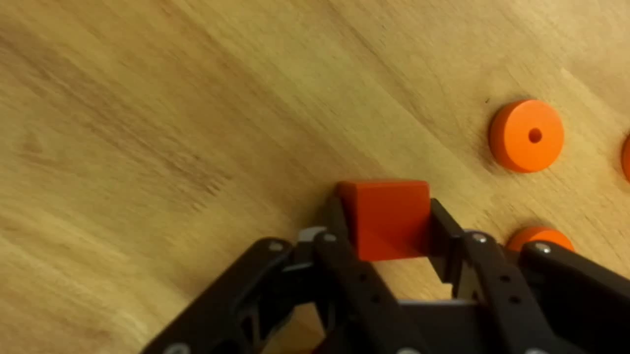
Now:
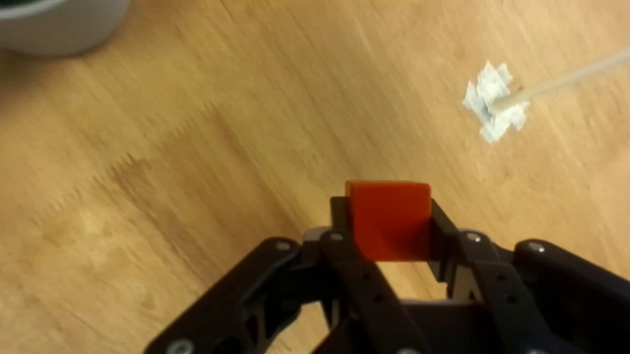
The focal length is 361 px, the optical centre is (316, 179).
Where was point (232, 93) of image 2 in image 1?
out of view
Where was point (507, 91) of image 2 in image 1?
out of view
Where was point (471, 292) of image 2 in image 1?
on the gripper
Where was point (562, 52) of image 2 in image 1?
out of view
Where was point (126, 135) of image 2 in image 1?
out of view
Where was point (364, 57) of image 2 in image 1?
out of view
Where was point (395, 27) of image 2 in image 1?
out of view
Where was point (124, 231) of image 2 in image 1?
out of view
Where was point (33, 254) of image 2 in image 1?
out of view
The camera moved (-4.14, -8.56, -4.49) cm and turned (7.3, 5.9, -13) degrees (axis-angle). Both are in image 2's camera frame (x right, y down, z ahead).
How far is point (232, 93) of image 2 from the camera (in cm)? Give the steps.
Same point in image 1: out of view, so can't triangulate
Estimated depth ≈ 19.6 cm
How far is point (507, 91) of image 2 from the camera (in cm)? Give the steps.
Same point in image 1: out of view, so can't triangulate
Estimated depth ≈ 24.6 cm
